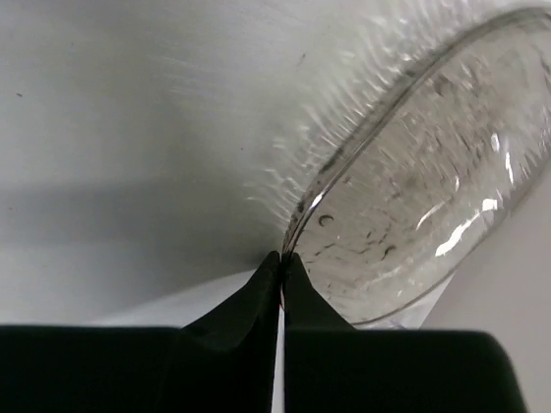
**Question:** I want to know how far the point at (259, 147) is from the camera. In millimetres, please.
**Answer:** It's roughly 117 mm from the lens.

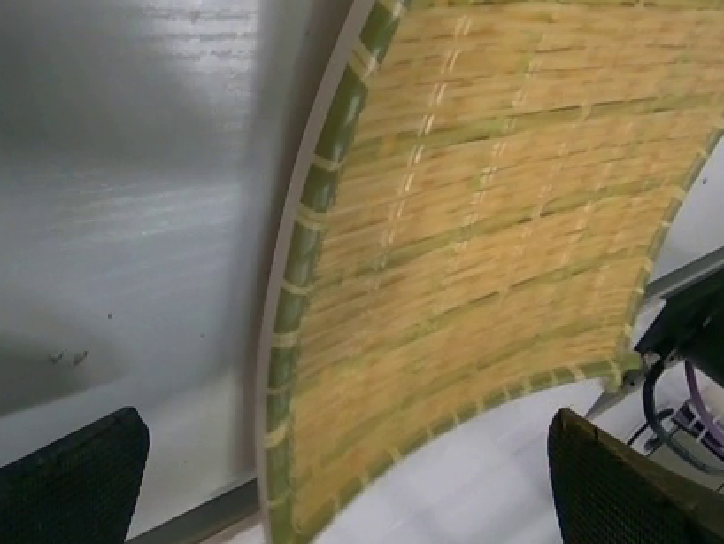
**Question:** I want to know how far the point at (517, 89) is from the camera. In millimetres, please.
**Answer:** It's roughly 177 mm from the lens.

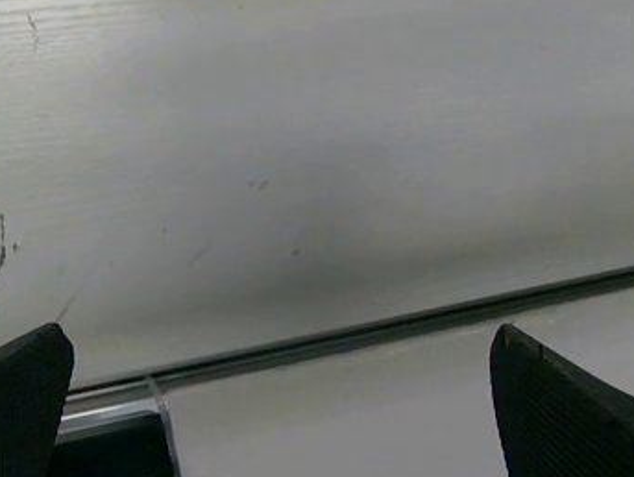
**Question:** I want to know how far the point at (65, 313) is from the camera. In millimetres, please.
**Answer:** It's roughly 341 mm from the lens.

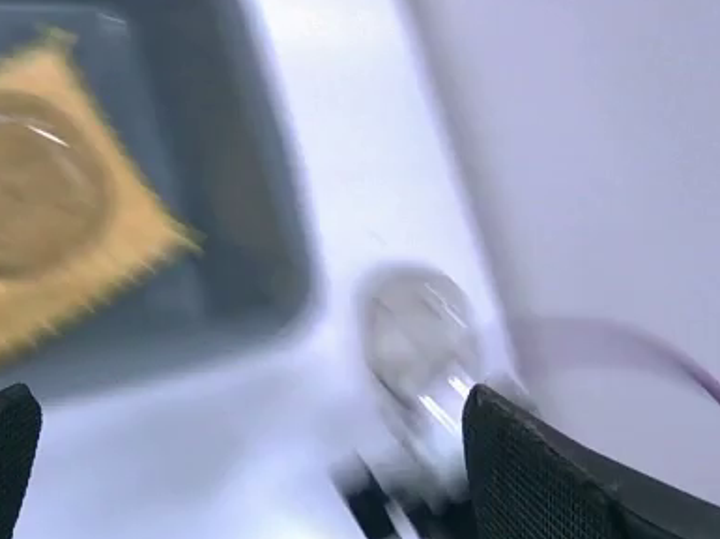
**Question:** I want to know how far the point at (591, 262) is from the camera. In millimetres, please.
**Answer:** It's roughly 776 mm from the lens.

